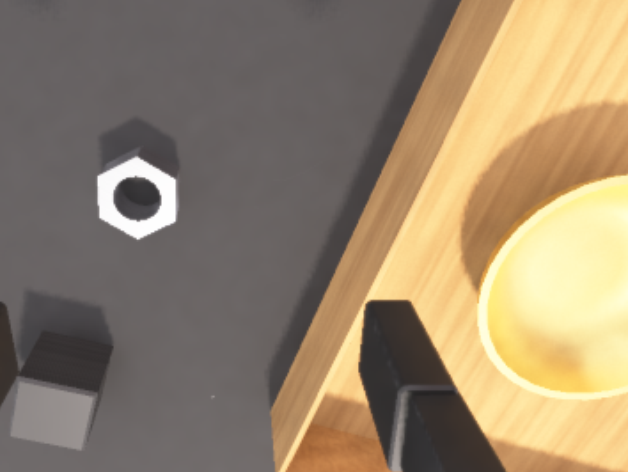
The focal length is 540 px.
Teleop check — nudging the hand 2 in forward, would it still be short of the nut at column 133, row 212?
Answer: yes
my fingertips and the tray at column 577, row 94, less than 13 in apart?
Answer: yes
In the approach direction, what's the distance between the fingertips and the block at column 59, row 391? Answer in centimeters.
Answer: 6.0 cm
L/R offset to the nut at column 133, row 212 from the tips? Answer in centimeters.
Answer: 2.6 cm left
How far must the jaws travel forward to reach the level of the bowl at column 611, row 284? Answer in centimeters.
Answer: 8.2 cm
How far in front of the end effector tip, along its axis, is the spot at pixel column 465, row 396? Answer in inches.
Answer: 3.4 in
